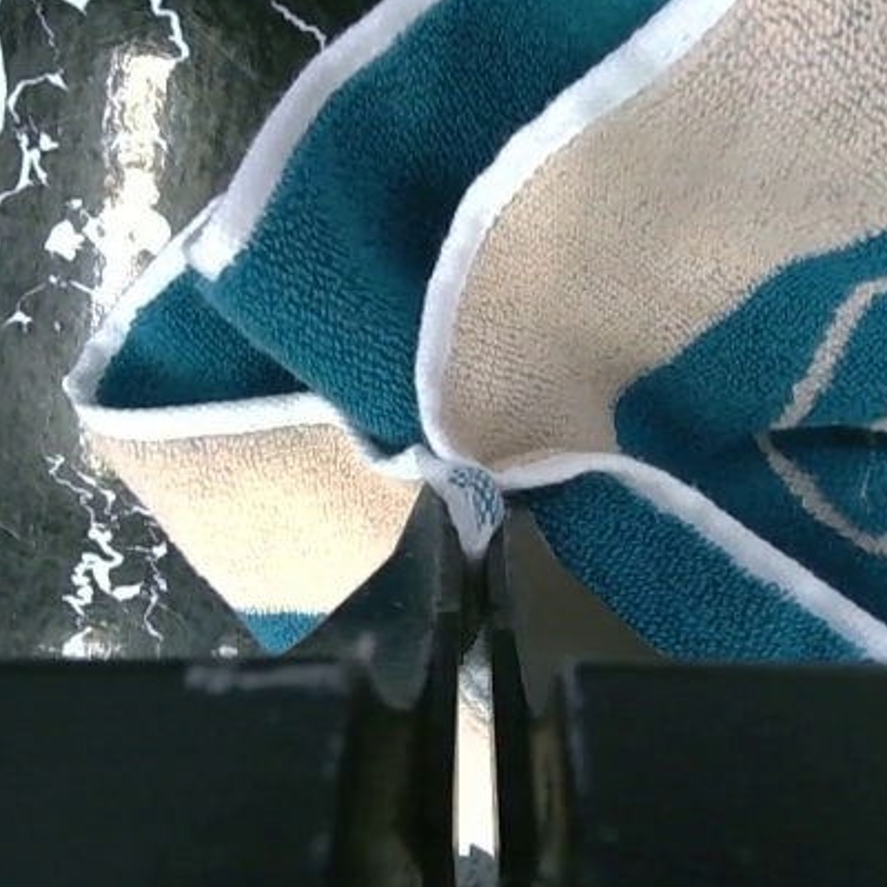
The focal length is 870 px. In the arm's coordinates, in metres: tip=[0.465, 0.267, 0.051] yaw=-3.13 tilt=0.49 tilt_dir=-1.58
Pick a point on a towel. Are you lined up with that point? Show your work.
Towel: pixel (739, 242)
Spot straight below the gripper: (475, 417)
Error right in the image ≈ 0.043 m
Error up in the image ≈ 0.042 m
Image right, in the arm's axes = (cos(yaw), sin(yaw)) = (cos(-3.13), sin(-3.13)) = (-1.000, -0.012)
Image up, in the arm's axes = (-sin(yaw), cos(yaw)) = (0.012, -1.000)
Move = error right × image right + error up × image up = 0.043 × (-1.000, -0.012) + 0.042 × (0.012, -1.000) = (-0.042, -0.043) m
Goal = tip + move = (0.465, 0.267) + (-0.042, -0.043) = (0.423, 0.224) m
Distance to move = √((-0.042)² + (-0.043)²) = 0.060 m
Lined up (within 0.02 m)? 0.060 ≥ 0.02, so no
